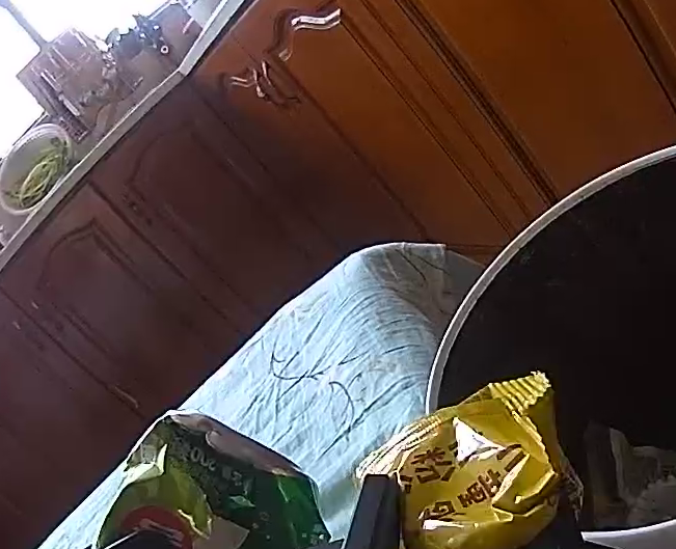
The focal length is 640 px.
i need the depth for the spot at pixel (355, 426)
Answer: It's about 13.2 inches away.
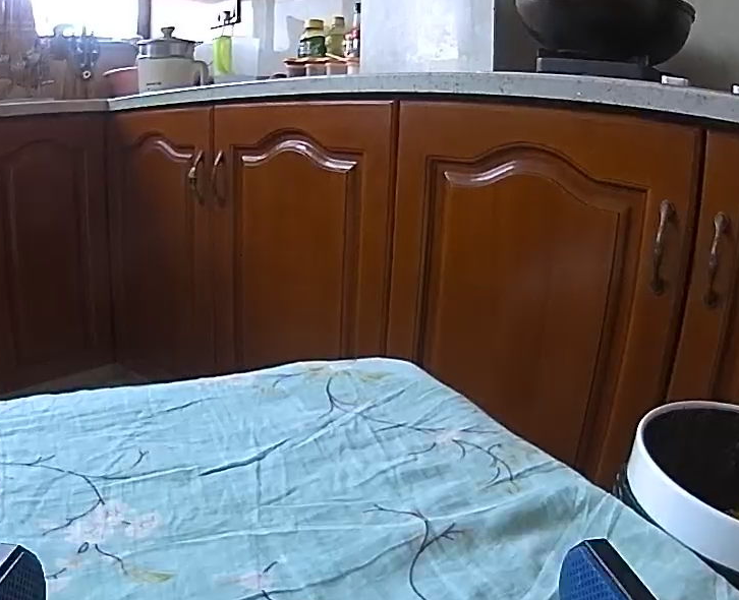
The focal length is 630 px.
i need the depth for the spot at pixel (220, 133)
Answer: It's about 46.6 inches away.
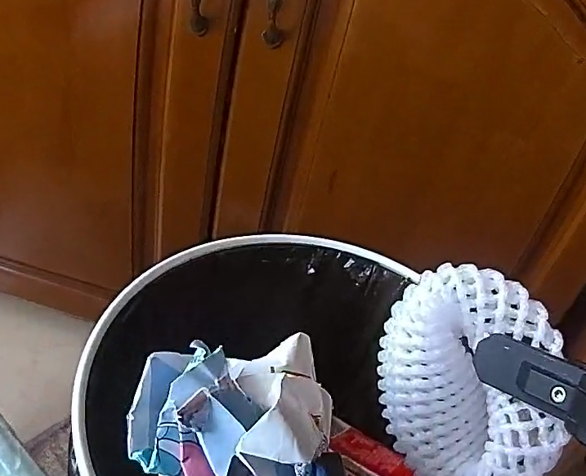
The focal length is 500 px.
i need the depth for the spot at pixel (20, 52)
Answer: It's about 19.3 inches away.
